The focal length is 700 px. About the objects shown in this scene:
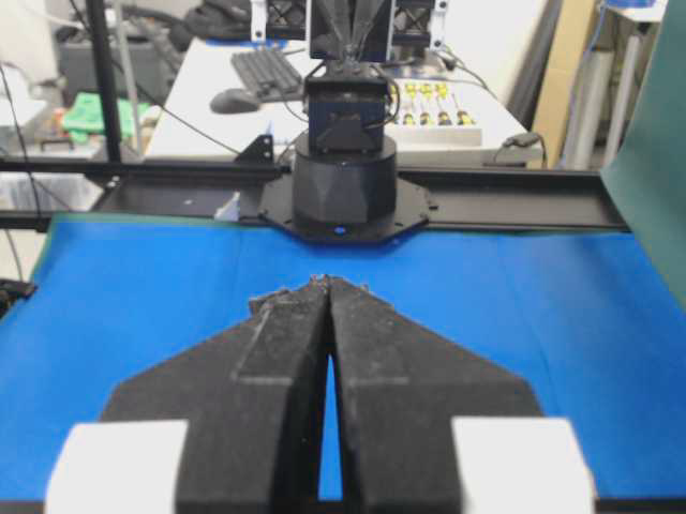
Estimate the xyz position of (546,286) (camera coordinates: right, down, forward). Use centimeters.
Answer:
(21.6, 2.0, 72.5)

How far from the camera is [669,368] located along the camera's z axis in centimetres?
61.1

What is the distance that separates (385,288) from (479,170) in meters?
0.32

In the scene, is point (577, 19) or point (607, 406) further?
point (577, 19)

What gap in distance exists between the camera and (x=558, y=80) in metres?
2.74

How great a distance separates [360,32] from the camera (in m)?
0.66

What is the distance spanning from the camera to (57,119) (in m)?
2.77

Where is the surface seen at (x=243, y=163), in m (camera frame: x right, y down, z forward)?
(-0.136, -0.149, 0.999)

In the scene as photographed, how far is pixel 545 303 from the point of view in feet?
2.29

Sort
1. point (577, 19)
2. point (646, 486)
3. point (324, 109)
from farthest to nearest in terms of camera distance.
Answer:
point (577, 19) → point (324, 109) → point (646, 486)

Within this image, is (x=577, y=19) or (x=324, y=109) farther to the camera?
(x=577, y=19)

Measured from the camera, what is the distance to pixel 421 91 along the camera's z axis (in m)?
1.36

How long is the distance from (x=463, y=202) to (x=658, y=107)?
0.25 metres

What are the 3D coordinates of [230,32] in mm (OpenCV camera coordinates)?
(-283, -618, 1832)

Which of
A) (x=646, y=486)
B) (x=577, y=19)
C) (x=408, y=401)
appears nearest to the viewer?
(x=408, y=401)

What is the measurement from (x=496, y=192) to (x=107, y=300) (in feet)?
1.71

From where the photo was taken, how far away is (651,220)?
2.515 ft

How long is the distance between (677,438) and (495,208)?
1.346ft

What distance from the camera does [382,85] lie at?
747 mm

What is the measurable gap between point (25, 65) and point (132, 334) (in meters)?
2.56

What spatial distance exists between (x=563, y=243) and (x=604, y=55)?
2.02 m

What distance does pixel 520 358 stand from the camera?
0.62 metres
